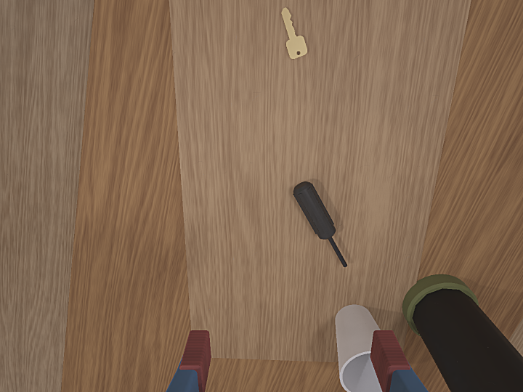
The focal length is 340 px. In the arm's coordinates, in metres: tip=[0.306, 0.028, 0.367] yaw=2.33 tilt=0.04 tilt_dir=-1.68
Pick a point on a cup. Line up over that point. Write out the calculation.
Cup: pixel (354, 344)
Going straight down, the gripper lands at: (279, 171)
Offset right in the picture ≈ 0.084 m
Offset up in the picture ≈ -0.183 m
Picture right, in the arm's axes = (cos(yaw), sin(yaw)) = (cos(2.33), sin(2.33)) = (-0.688, 0.725)
Picture up, in the arm's axes = (-sin(yaw), cos(yaw)) = (-0.725, -0.688)
Move = offset right · picture right + offset up · picture up = 0.084 · (-0.688, 0.725) + (-0.183) · (-0.725, -0.688) = (0.075, 0.187) m
New position = tip + move = (0.306, 0.028) + (0.075, 0.187) = (0.381, 0.215) m
Distance to move = √(0.075² + 0.187²) = 0.201 m
Lined up already (within 0.02 m)? 0.201 ≥ 0.02, so no
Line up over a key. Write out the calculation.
Key: pixel (294, 40)
Going straight down, the gripper lands at: (279, 171)
Offset right in the picture ≈ 0.015 m
Offset up in the picture ≈ 0.139 m
Picture right, in the arm's axes = (cos(yaw), sin(yaw)) = (cos(2.33), sin(2.33)) = (-0.688, 0.725)
Picture up, in the arm's axes = (-sin(yaw), cos(yaw)) = (-0.725, -0.688)
Move = offset right · picture right + offset up · picture up = 0.015 · (-0.688, 0.725) + 0.139 · (-0.725, -0.688) = (-0.111, -0.085) m
New position = tip + move = (0.306, 0.028) + (-0.111, -0.085) = (0.195, -0.057) m
Distance to move = √((-0.111)² + (-0.085)²) = 0.140 m
Lined up already (within 0.02 m)? 0.140 ≥ 0.02, so no
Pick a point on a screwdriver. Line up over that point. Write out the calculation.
Screwdriver: pixel (317, 214)
Going straight down, the gripper lands at: (279, 171)
Offset right in the picture ≈ 0.043 m
Offset up in the picture ≈ -0.046 m
Picture right, in the arm's axes = (cos(yaw), sin(yaw)) = (cos(2.33), sin(2.33)) = (-0.688, 0.725)
Picture up, in the arm's axes = (-sin(yaw), cos(yaw)) = (-0.725, -0.688)
Move = offset right · picture right + offset up · picture up = 0.043 · (-0.688, 0.725) + (-0.046) · (-0.725, -0.688) = (0.004, 0.063) m
New position = tip + move = (0.306, 0.028) + (0.004, 0.063) = (0.310, 0.091) m
Distance to move = √(0.004² + 0.063²) = 0.063 m
Lined up already (within 0.02 m)? 0.063 ≥ 0.02, so no
